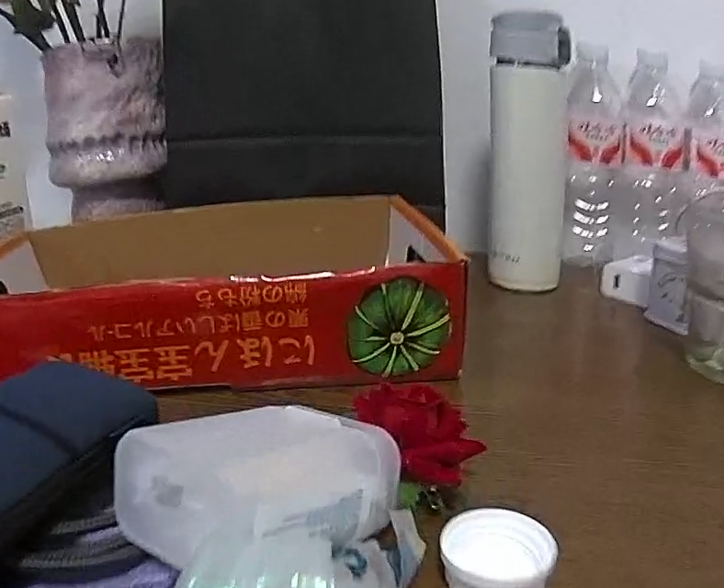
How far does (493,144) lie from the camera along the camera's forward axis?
56.1 centimetres

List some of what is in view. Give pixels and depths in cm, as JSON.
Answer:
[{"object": "white thermos", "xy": [526, 151], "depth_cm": 54.4}, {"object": "black paper bag", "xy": [301, 68], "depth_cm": 59.0}, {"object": "translucent plastic box", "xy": [251, 481], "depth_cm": 20.5}, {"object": "open red cardboard box", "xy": [186, 334], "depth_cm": 36.5}, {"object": "navy pouch", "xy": [3, 472], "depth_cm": 20.7}, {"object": "white lid", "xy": [499, 555], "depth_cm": 22.0}]

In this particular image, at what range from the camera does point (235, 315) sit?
36.1cm

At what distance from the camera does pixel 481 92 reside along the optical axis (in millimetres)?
676

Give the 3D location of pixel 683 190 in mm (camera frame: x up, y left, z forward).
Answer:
(115, -315, 620)

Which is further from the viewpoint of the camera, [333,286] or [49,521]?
[333,286]

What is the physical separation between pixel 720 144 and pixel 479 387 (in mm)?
416

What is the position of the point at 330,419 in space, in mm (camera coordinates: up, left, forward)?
(-46, 11, 246)

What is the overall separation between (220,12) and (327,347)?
0.38m

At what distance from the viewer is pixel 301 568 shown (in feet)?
0.50

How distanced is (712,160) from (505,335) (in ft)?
1.07

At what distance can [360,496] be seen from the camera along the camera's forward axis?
0.728ft

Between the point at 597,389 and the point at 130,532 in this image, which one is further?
the point at 597,389

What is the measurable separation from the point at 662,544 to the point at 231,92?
1.692ft

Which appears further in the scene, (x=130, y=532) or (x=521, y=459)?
(x=521, y=459)

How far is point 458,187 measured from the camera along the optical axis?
710mm

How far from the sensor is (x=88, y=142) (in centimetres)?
61.9

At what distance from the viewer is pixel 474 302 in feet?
1.78
